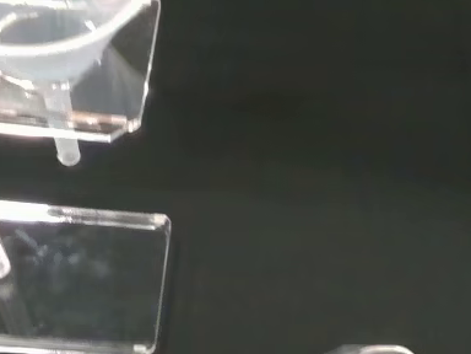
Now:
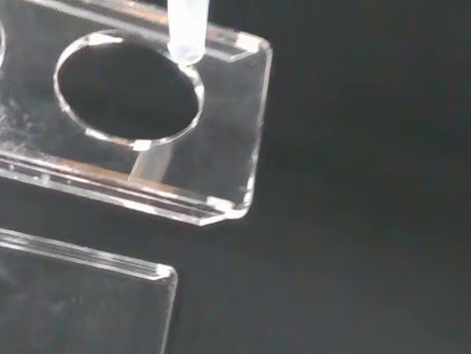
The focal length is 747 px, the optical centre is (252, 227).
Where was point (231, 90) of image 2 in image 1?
[127, 34]
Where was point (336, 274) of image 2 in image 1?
[314, 198]
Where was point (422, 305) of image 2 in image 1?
[396, 212]
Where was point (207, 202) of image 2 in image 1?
[111, 120]
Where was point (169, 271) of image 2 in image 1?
[164, 218]
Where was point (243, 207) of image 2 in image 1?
[138, 119]
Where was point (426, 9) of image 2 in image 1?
out of view
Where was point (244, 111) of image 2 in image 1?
[139, 47]
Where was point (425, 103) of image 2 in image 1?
[387, 38]
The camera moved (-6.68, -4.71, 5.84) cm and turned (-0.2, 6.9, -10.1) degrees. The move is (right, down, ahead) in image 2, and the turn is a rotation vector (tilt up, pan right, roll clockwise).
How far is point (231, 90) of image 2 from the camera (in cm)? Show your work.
Same point in image 1: (127, 34)
Lens distortion: small
Corrected for the turn = (127, 34) rotated by (0.2, -6.9, 10.1) degrees = (70, -1)
Disparity in x = 70 - 231 = -161 px
Pixels from centre = 70 - 252 = -182 px
Depth = (focal length × move right - pixels from centre × move ahead) / disparity = (747 × (-6.68) - (-182) × 5.84) / (-161) = (-4989.96 - (-1062.88)) / (-161) = -3927.08 / (-161) = 24.4 cm
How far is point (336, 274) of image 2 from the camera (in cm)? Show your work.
Same point in image 1: (314, 198)
Lens distortion: small
Corrected for the turn = (314, 198) rotated by (0.2, -6.9, 10.1) degrees = (229, 199)
Disparity in x = 229 - 336 = -107 px
Pixels from centre = 229 - 252 = -23 px
Depth = (focal length × move right - pixels from centre × move ahead) / disparity = (747 × (-6.68) - (-23) × 5.84) / (-107) = (-4989.96 - (-134.32)) / (-107) = -4855.64 / (-107) = 45.4 cm
